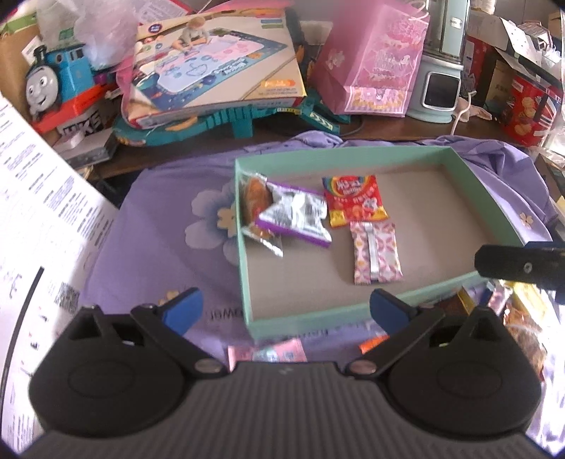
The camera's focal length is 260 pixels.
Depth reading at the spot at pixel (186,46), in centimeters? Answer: About 38.0 cm
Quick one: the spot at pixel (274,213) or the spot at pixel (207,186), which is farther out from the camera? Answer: The spot at pixel (207,186)
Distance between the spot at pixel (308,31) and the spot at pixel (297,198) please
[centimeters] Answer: About 67.7 cm
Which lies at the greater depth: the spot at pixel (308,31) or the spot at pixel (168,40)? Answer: The spot at pixel (308,31)
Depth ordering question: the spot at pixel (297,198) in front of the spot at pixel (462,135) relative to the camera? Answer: Yes
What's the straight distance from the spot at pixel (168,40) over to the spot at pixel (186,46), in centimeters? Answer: About 4.7 cm
